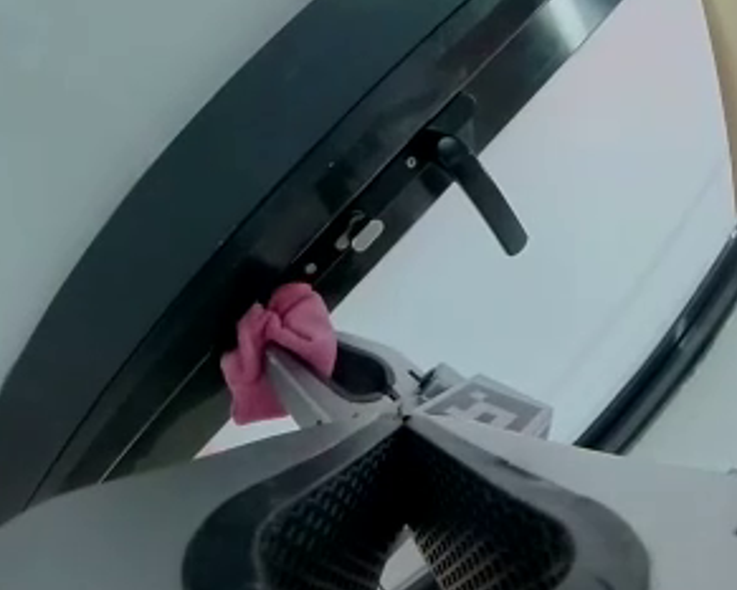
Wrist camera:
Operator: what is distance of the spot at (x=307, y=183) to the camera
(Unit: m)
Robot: 0.237 meters.
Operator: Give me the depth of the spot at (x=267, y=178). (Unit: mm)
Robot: 223 millimeters.
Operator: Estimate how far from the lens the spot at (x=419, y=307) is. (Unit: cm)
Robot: 38.2 centimeters.
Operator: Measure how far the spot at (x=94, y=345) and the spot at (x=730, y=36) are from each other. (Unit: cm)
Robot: 93.6 centimeters.
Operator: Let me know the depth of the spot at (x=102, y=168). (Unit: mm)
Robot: 238 millimeters.
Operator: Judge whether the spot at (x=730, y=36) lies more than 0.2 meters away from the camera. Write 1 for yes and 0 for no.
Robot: 1
